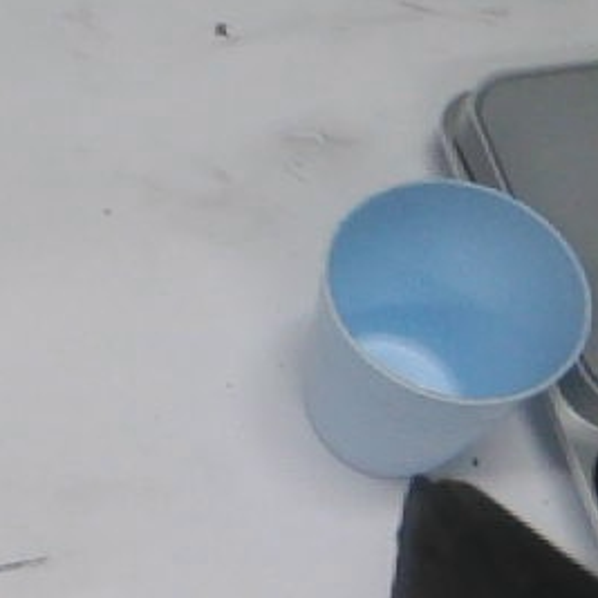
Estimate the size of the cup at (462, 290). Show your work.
Real span ≈ 9.6 cm
Opposite edges: (304, 405), (549, 227)
Apparent span = √((549 − 304)² + (405 − 227)²) = 303 px
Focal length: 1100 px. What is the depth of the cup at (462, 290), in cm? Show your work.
Depth = focal length × real span ÷ apparent span = 1100 × 9.6 ÷ 303 = 34.9 cm
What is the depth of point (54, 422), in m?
0.38
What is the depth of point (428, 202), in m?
0.34
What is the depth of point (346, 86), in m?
0.46
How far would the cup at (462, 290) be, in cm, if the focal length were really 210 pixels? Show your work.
Depth = focal length × real span ÷ apparent span = 210 × 9.6 ÷ 303 = 6.7 cm
